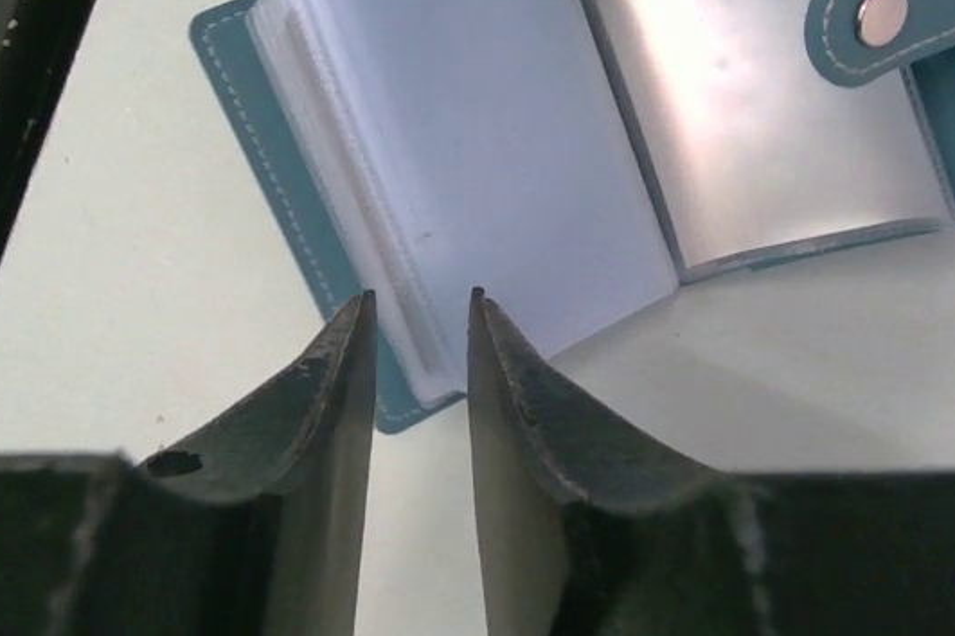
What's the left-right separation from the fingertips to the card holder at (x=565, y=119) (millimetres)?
32 mm to the right.
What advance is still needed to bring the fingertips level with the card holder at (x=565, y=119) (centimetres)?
4.6 cm.
